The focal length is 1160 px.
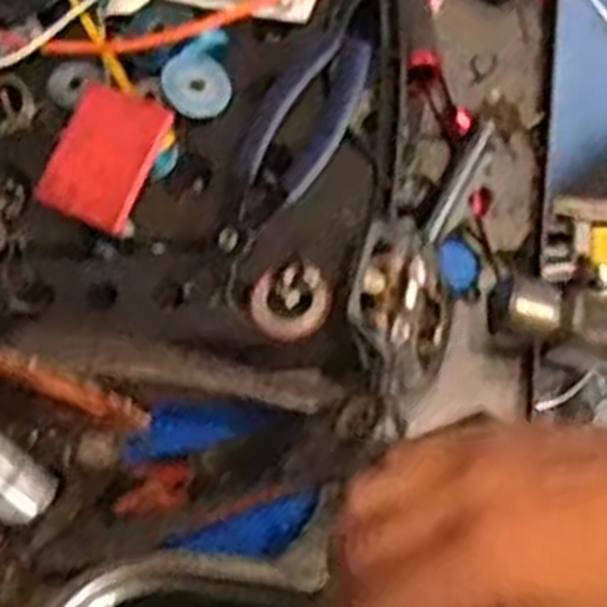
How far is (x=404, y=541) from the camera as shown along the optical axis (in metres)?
0.387

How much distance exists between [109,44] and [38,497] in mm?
255

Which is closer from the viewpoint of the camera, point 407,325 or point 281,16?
point 407,325

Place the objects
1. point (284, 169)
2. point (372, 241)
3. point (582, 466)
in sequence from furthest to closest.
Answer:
point (284, 169) → point (372, 241) → point (582, 466)

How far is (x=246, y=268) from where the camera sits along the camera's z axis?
606mm

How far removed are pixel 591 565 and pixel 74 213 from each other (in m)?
0.352

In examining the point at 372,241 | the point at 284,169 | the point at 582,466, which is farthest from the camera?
the point at 284,169

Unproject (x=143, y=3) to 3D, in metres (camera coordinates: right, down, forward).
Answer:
(-0.091, -0.170, 0.677)

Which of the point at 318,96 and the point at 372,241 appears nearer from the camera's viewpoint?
the point at 372,241

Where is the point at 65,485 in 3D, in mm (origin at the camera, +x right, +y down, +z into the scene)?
(-118, 91, 584)

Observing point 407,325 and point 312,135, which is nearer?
point 407,325

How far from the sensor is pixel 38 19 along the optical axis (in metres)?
0.677

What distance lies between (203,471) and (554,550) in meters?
0.218

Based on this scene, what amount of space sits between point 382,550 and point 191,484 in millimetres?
178

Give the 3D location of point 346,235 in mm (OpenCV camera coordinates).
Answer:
(22, -34, 594)

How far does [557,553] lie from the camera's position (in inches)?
14.80

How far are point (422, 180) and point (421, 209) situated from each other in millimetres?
16

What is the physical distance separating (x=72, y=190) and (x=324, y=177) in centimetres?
13.3

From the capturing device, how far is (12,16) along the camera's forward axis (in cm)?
67.1

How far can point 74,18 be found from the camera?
669mm

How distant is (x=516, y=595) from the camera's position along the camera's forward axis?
374 millimetres

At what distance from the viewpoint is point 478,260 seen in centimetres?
64.6

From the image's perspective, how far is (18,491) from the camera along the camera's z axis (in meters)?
0.561
